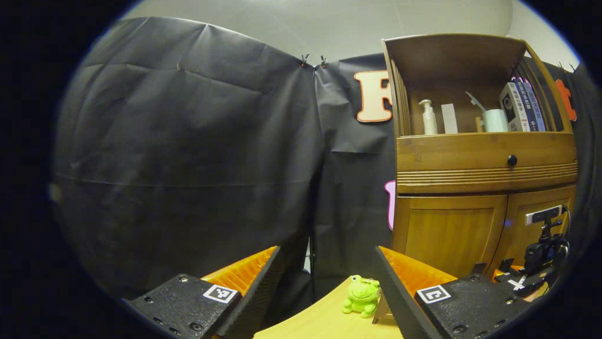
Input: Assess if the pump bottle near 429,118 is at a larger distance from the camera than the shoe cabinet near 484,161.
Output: yes
